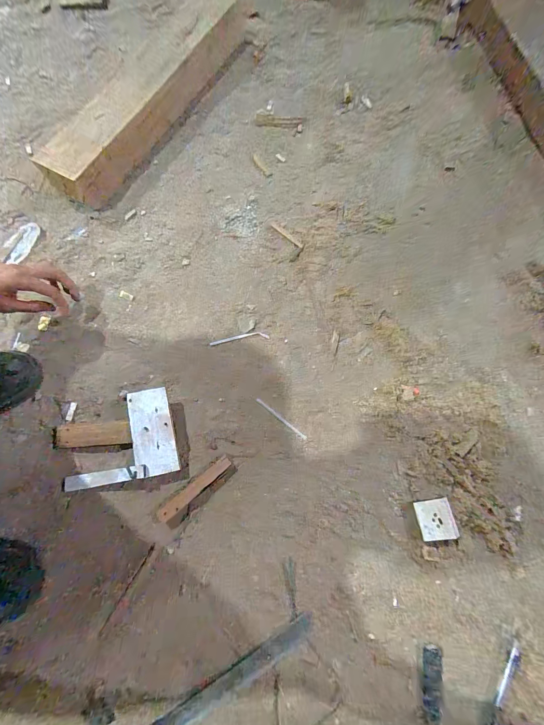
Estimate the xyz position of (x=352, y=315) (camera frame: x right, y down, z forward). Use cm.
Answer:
(13.8, -8.1, 51.8)

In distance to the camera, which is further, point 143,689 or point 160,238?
point 160,238

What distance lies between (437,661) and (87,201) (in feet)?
3.060

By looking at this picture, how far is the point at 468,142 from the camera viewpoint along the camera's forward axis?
543 millimetres

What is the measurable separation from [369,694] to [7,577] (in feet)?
1.603

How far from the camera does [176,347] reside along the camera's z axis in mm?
513

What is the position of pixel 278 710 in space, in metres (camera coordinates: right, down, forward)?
(0.007, 0.426, 0.369)

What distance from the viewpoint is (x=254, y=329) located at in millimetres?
519

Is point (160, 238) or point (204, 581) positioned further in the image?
point (160, 238)

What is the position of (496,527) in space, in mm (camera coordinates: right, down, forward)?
(314, 231, 422)

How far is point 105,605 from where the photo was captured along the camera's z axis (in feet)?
1.315

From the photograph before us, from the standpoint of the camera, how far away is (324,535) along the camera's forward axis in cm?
42.5

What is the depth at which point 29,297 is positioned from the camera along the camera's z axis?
0.460 meters

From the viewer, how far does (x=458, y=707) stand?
1.199ft

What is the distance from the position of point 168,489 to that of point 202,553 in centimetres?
10.0

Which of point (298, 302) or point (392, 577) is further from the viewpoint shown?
point (298, 302)

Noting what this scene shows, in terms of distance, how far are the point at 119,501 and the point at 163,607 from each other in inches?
5.95

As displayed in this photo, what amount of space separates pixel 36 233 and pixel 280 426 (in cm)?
59.9

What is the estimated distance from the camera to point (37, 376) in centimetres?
49.0

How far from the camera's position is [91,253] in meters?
0.573

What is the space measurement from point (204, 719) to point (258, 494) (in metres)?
0.256
